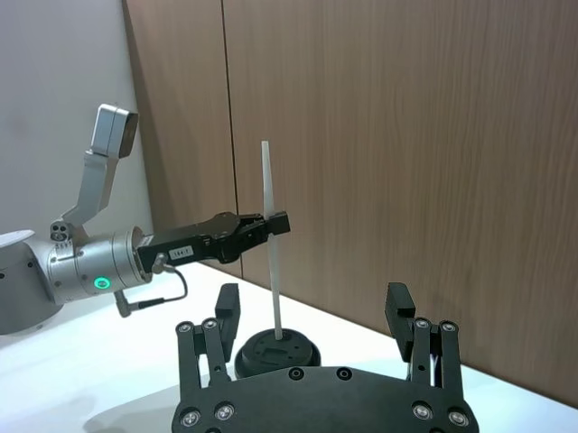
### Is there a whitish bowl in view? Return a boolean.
false

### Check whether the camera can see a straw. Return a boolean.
true

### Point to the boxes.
can't see any boxes

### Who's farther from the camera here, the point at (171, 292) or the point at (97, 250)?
point at (171, 292)

